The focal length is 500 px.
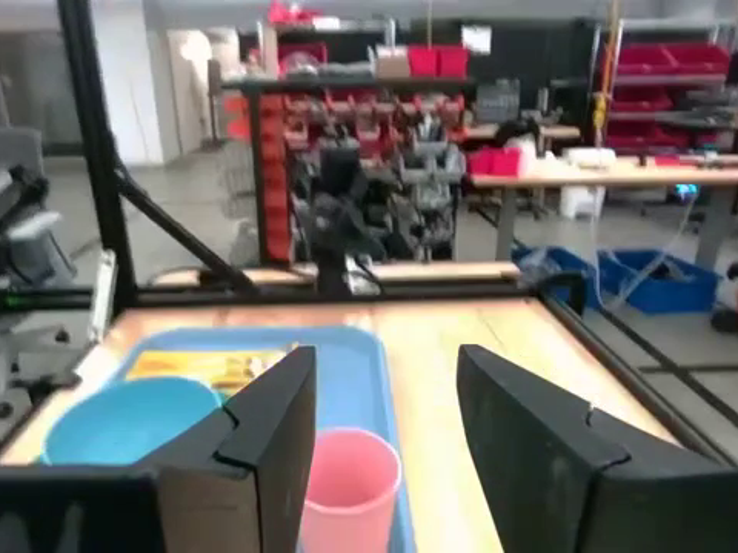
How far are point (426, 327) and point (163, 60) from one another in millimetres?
5017

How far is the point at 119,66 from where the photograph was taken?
4.652 metres

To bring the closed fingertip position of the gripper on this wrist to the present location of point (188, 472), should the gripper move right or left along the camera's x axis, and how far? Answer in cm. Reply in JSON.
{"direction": "left", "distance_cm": 1.8}

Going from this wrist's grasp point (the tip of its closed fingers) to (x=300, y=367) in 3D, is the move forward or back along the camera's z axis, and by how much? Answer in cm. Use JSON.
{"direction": "back", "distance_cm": 1.9}

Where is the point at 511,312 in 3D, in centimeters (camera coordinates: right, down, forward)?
(23.0, 5.9, 82.3)

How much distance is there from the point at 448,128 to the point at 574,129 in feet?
6.676

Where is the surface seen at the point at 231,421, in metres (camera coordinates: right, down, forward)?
(-0.019, 0.020, 0.068)

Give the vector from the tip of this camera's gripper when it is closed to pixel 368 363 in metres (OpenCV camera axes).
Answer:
(-0.006, 0.099, 0.564)

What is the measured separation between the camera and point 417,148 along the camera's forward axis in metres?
2.305

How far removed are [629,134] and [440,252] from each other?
257.8 cm

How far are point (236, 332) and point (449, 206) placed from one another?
6.174 ft

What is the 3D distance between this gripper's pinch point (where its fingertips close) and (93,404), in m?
0.441

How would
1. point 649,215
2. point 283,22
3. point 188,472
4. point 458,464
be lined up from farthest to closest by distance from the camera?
point 649,215 → point 283,22 → point 458,464 → point 188,472

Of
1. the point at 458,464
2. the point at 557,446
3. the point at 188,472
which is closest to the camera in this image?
the point at 188,472

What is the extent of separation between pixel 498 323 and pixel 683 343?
2.077m

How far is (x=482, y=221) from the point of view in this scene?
4.062m

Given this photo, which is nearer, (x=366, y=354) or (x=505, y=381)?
(x=505, y=381)

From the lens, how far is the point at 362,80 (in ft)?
7.356

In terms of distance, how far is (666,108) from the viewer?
13.732 feet

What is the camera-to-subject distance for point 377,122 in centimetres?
235.2

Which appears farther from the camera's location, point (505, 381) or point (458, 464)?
point (458, 464)

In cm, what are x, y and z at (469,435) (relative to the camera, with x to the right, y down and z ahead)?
(2.0, 3.1, 9.9)

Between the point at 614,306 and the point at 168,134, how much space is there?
171.41 inches

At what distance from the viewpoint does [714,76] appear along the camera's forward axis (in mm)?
4141

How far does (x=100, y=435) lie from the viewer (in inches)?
17.63

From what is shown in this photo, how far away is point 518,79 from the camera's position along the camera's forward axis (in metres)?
4.458

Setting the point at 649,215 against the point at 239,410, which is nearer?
the point at 239,410
